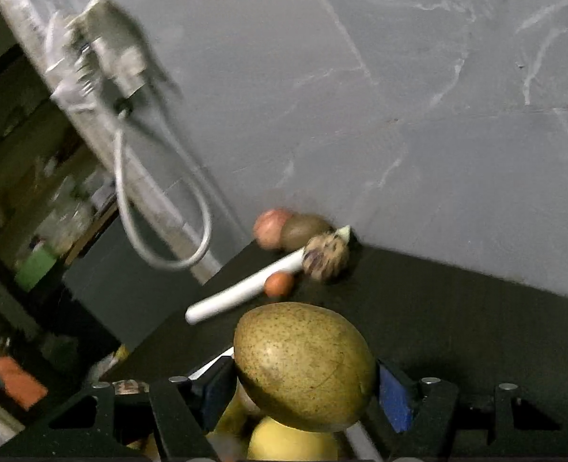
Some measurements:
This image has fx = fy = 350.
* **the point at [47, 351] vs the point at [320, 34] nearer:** the point at [320, 34]
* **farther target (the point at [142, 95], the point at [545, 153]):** the point at [142, 95]
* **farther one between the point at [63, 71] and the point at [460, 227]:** the point at [63, 71]
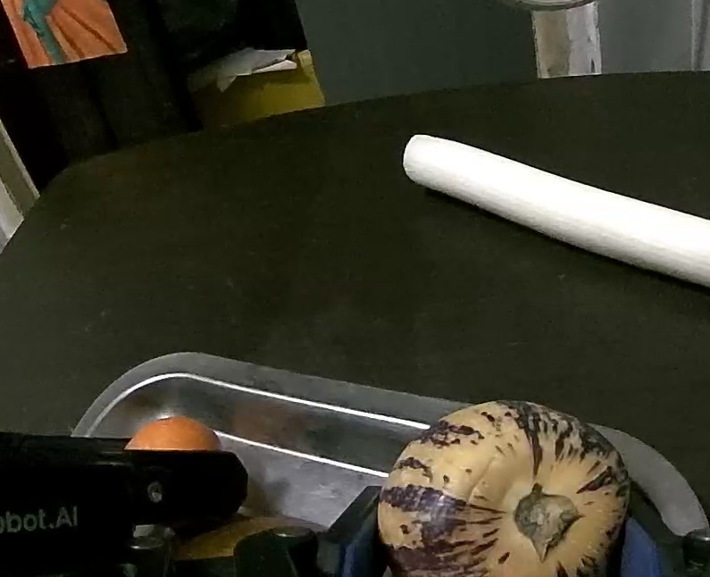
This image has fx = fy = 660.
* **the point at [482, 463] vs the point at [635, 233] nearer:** the point at [482, 463]
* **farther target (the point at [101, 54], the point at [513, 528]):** the point at [101, 54]
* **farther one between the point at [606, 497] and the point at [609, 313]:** the point at [609, 313]
